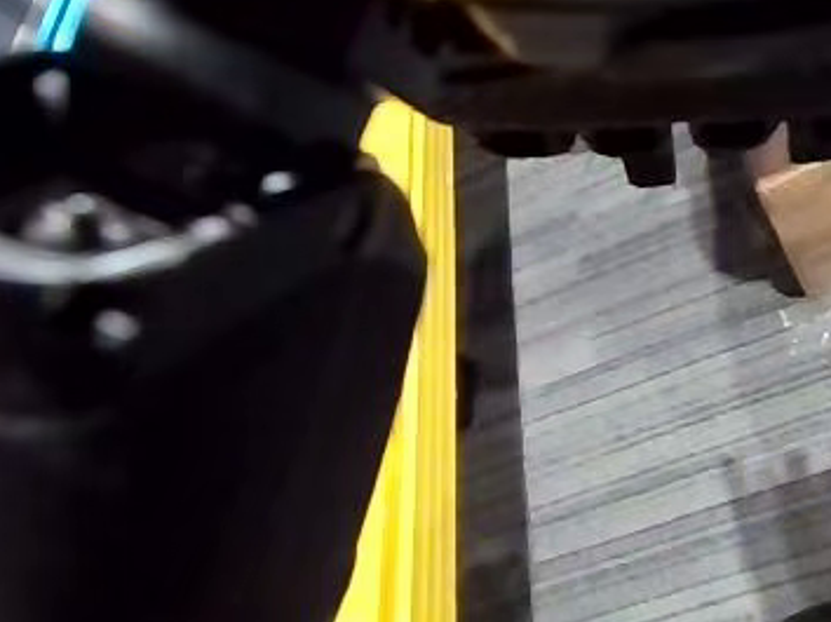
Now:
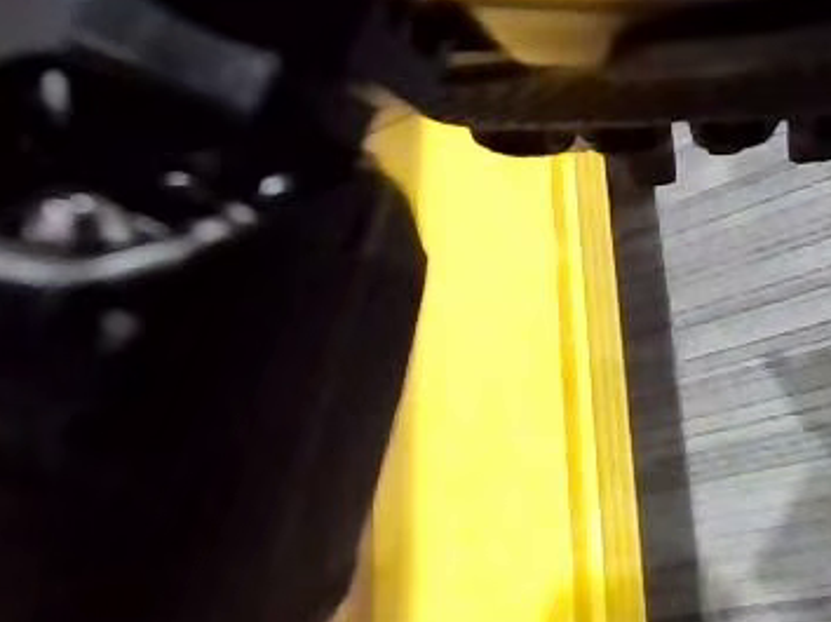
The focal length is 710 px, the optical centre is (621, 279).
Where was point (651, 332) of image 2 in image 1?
[505, 529]
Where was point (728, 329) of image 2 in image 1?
[585, 527]
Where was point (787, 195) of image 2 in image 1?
[648, 382]
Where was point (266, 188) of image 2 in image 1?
on the gripper
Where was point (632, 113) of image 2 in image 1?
on the gripper
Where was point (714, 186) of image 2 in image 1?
[578, 371]
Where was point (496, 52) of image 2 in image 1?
on the gripper
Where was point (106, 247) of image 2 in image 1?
on the gripper
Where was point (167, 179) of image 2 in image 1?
on the gripper
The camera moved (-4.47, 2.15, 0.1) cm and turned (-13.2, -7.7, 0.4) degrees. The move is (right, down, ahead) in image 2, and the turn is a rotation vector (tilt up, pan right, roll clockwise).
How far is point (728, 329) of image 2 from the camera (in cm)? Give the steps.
Same point in image 1: (585, 527)
Lens distortion: small
Corrected for the turn = (585, 527) rotated by (13.2, 7.7, -0.4) degrees = (682, 354)
Parallax in x = 682 − 728 = -46 px
Pixels from centre = 682 − 621 = 61 px
Depth = (focal length × move right − pixels from centre × move ahead) / parallax = (710 × (-4.47) − 61 × 0.1) / (-46) = (-3173.7 − 6.1) / (-46) = -3179.8 / (-46) = 69.1 cm
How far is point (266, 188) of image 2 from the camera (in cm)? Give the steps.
Same point in image 1: it moves with the camera, so can't triangulate
Depth ≈ 5.3 cm
